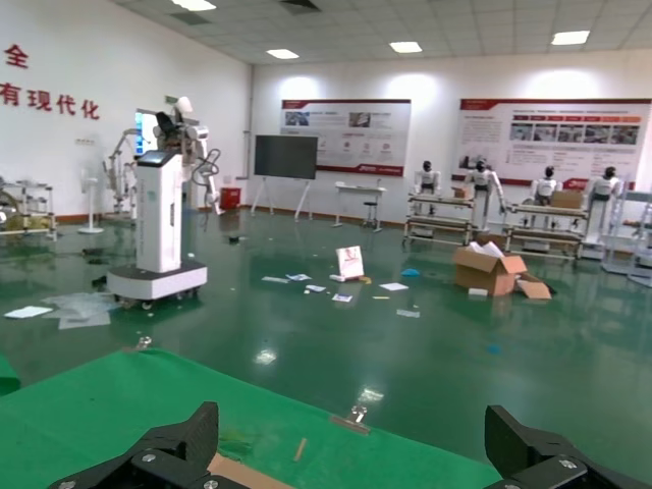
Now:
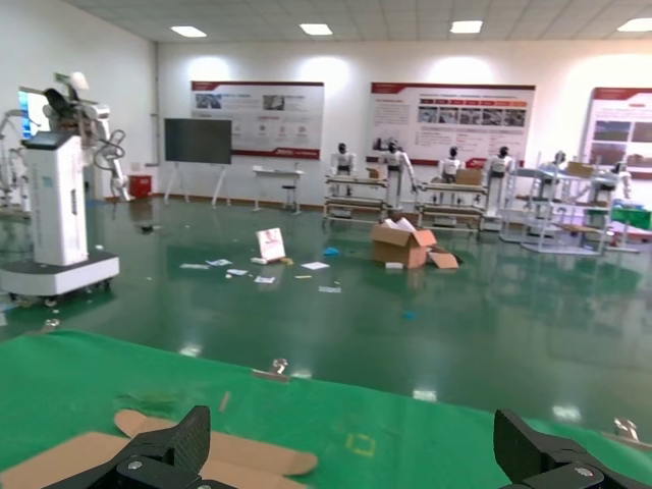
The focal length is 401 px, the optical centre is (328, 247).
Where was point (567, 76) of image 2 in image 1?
out of view
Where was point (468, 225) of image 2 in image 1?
[563, 251]
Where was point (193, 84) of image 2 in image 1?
[283, 102]
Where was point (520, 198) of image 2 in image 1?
[628, 224]
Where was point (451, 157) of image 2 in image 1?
[547, 177]
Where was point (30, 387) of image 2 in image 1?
[122, 408]
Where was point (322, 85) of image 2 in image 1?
[409, 102]
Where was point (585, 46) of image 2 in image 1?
out of view
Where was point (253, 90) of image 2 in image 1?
[340, 107]
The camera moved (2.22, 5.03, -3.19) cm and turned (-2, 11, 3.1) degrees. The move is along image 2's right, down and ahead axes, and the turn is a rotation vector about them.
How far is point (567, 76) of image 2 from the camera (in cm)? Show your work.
Same point in image 1: out of view, so can't triangulate
Depth by eye ≈ 617.1 cm
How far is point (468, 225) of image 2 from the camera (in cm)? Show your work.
Same point in image 1: (563, 251)
Lens distortion: small
With the camera's turn undone = (563, 251) rotated by (2, -11, -3.1) degrees = (469, 228)
Parallax in y = 228 - 225 = 3 px, too small to triangulate
Depth by eye ≈ 652.1 cm
